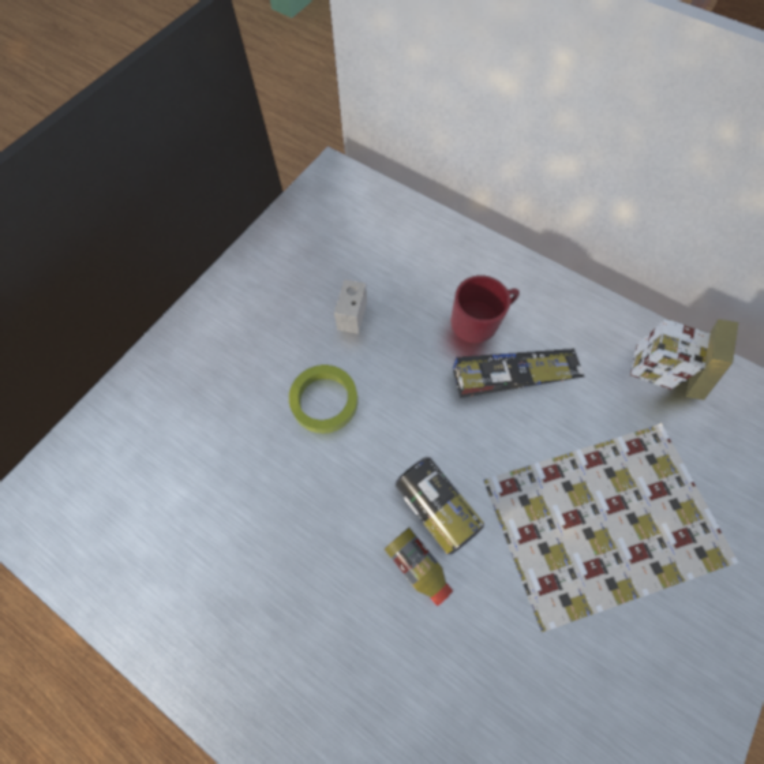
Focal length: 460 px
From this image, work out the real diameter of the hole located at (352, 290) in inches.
0.7

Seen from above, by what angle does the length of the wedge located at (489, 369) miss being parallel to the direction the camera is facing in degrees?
81

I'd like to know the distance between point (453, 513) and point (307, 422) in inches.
9.9

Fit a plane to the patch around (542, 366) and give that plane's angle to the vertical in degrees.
78

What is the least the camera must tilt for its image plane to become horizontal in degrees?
22

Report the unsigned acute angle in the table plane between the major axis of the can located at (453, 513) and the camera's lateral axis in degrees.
53

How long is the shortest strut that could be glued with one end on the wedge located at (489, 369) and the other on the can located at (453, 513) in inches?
4.6

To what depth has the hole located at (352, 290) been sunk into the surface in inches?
0.2

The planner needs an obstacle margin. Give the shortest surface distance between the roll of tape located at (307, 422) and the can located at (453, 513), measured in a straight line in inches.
4.7

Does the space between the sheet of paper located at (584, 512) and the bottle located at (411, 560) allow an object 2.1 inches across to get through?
Yes

